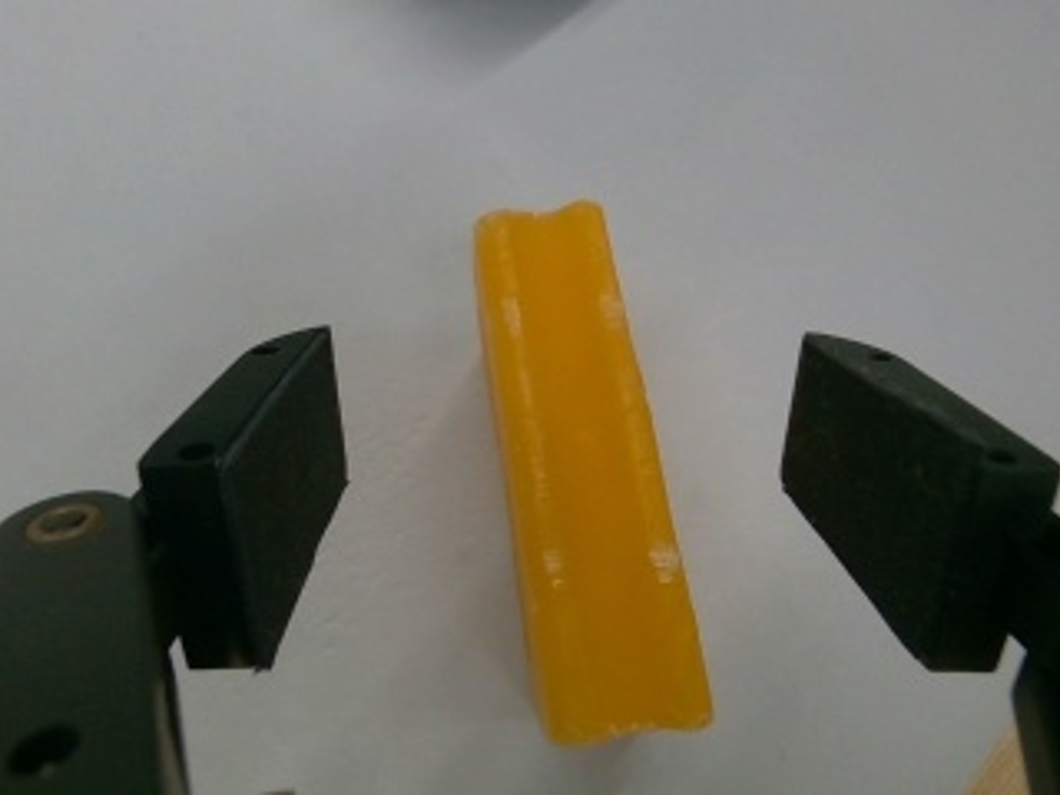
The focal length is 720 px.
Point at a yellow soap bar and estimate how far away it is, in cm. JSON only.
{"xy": [584, 481], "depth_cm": 13.5}
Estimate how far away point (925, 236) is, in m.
0.236
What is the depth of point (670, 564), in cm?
13.0
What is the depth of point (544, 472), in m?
0.136
